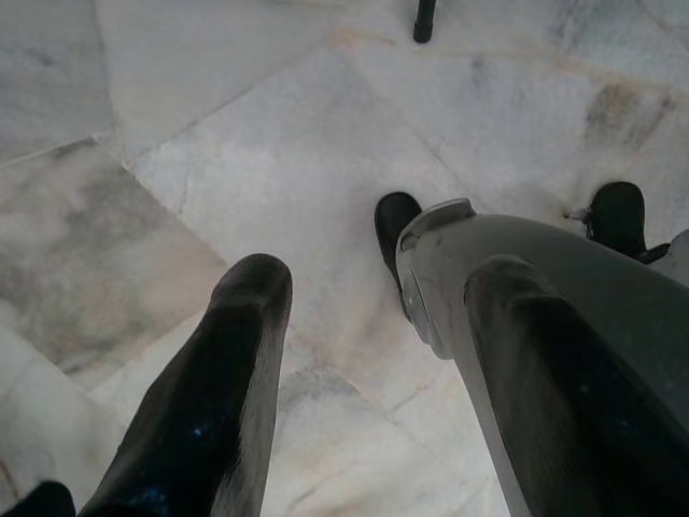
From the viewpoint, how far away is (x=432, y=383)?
0.64 metres

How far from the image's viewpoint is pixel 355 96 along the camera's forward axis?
56.5 cm

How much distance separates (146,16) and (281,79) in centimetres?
18.7

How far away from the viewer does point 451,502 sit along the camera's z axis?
66.3 cm

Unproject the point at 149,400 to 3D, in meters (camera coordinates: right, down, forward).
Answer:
(-0.028, 0.019, 0.062)

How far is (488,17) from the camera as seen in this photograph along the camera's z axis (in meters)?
0.55

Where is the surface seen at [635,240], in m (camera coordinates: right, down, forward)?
(0.387, -0.030, 0.579)

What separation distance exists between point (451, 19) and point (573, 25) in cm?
15.4

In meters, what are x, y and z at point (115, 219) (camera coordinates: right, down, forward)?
(-0.320, -0.061, 0.597)

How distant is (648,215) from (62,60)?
80.8 cm

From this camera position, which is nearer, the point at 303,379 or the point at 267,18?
the point at 267,18

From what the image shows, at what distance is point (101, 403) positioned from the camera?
0.65 meters

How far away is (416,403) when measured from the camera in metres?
0.64

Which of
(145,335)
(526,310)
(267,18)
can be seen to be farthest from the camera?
(145,335)

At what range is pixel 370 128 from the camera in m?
0.57

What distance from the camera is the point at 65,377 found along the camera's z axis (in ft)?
2.12

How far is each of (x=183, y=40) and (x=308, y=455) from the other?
609mm

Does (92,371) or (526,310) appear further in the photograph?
(92,371)

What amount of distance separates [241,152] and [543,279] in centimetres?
54.4

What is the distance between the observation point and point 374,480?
66.8cm

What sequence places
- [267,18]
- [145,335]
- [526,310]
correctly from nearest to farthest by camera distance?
[526,310]
[267,18]
[145,335]

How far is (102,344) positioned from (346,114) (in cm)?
47.9

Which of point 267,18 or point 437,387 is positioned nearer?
point 267,18
